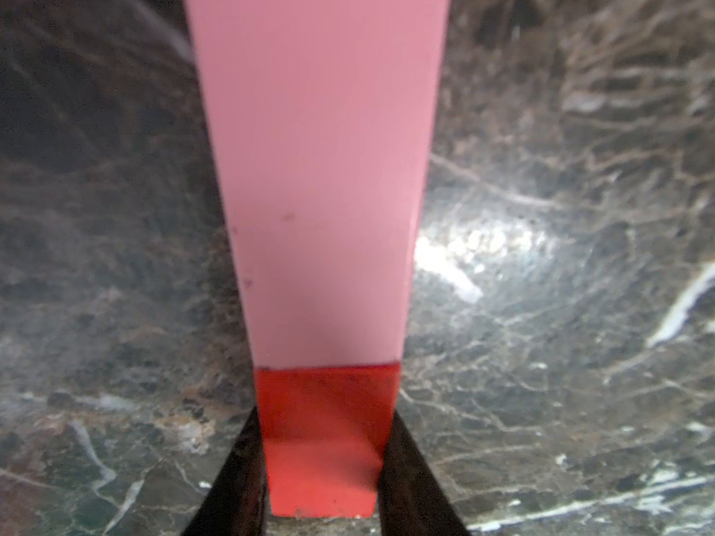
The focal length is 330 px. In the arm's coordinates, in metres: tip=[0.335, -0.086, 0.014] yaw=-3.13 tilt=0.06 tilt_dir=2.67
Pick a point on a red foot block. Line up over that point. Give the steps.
Red foot block: pixel (326, 409)
Going straight down, the gripper lands at: (323, 420)
Gap right in the image ≈ 0.000 m
Gap up in the image ≈ 0.026 m
Image right, in the arm's axes = (cos(yaw), sin(yaw)) = (cos(-3.13), sin(-3.13)) = (-1.000, -0.012)
Image up, in the arm's axes = (-sin(yaw), cos(yaw)) = (0.012, -1.000)
Move = gap right * image right + gap up * image up = 0.000 * (-1.000, -0.012) + 0.026 * (0.012, -1.000) = (0.000, -0.026) m
Target = tip + move = (0.335, -0.086) + (0.000, -0.026) = (0.335, -0.112) m
Distance to move = sqrt(0.000^2 + (-0.026)^2) = 0.026 m
Lined up before moving (within 0.02 m)? 0.026 >= 0.02, so no
